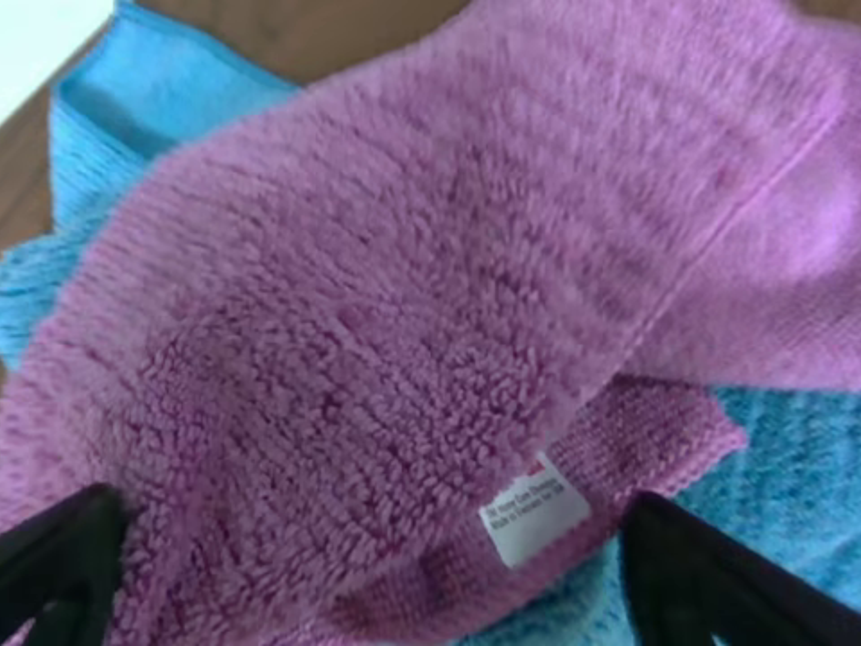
Do I correct left or right to get aligned with the blue cloth at <829, 496>?
Answer:
Right.
How far is the fuzzy purple cloth at <402, 286> beyond where the jaws currently end, along the gripper axis (cm)?
Answer:
1.8 cm.
How far from the camera would you say the white label is (cm)?
Answer:
9.4 cm.
Which way, and how far, should the hand shift sideways to be centered on the white label (cm)?
Answer:
2.8 cm right.
Which horizontal and vertical shift centers the end effector on the fuzzy purple cloth at <402, 286> (cm)?
Answer:
0.6 cm right, 3.6 cm up.
What is the remaining forward travel for the fingers to reach the blue cloth at <829, 496> (cm)?
Answer:
1.0 cm.
